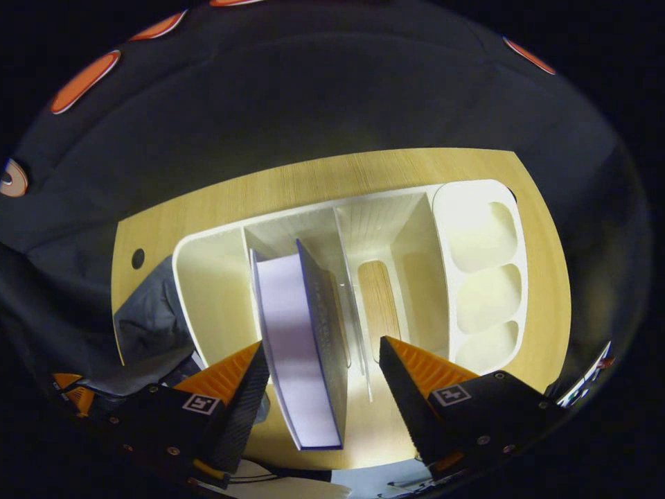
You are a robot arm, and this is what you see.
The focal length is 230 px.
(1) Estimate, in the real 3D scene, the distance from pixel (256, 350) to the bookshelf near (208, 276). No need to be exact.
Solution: 6 inches
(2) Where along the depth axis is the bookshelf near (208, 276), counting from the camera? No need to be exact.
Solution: 9 inches
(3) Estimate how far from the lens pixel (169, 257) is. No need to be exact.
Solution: 13 inches
